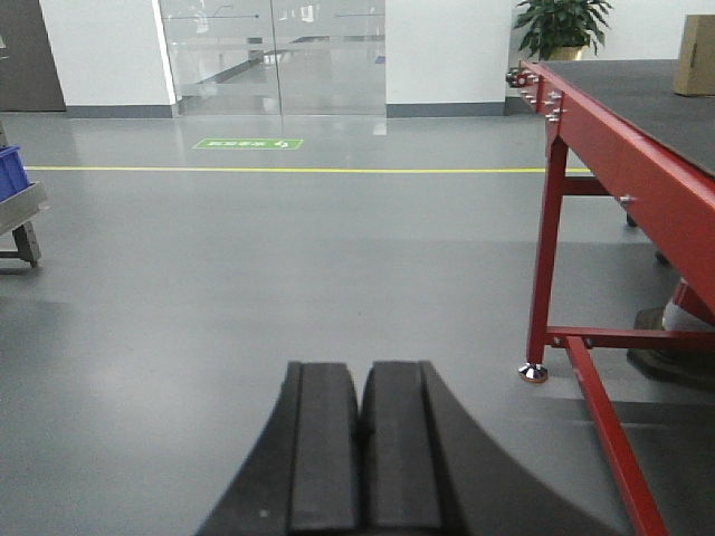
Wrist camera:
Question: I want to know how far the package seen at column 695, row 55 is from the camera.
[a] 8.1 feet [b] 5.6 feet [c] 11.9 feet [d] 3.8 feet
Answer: d

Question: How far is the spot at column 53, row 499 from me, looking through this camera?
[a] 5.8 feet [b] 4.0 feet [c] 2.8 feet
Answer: b

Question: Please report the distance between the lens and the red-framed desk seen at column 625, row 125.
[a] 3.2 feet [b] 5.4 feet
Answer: a

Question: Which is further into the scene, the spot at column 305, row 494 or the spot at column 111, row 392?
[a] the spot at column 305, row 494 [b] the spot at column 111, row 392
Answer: b

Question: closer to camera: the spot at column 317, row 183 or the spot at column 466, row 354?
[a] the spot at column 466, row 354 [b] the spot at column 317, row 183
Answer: a

